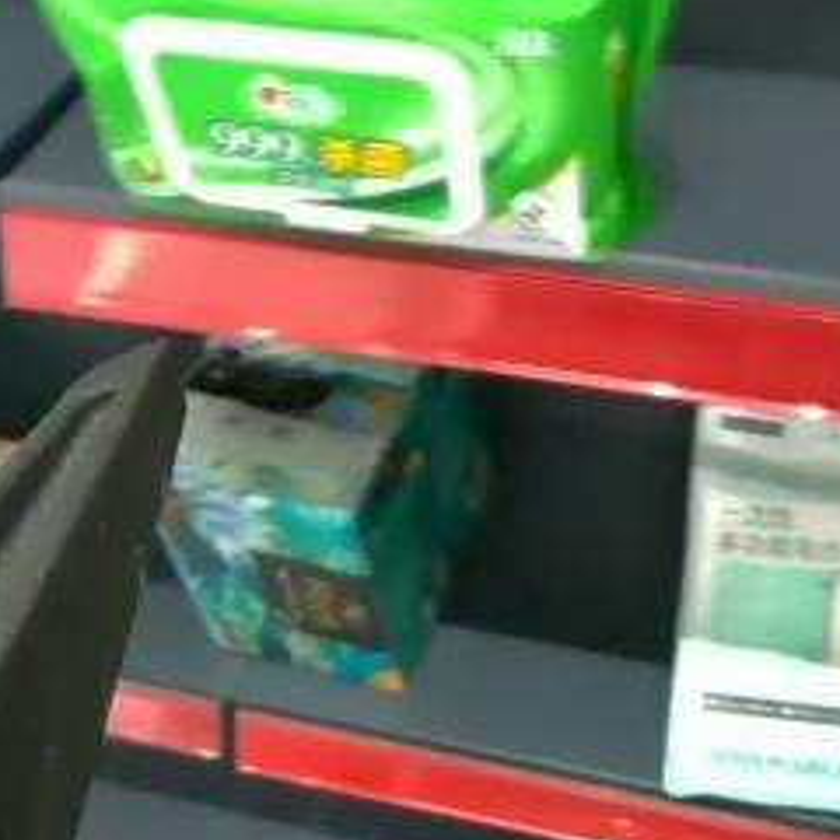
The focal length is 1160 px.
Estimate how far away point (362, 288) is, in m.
0.40
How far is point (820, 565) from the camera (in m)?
0.65
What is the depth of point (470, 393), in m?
0.72
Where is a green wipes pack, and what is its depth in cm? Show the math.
Location: (334, 57)
Edges: (69, 54), (646, 81)
Size in the image = √((646 - 69)² + (81 - 54)²) = 578 px
True size ≈ 17.8 cm
Distance from the camera = focal length × true size / size in the image = 1160 × 17.8 / 578 = 35.7 cm
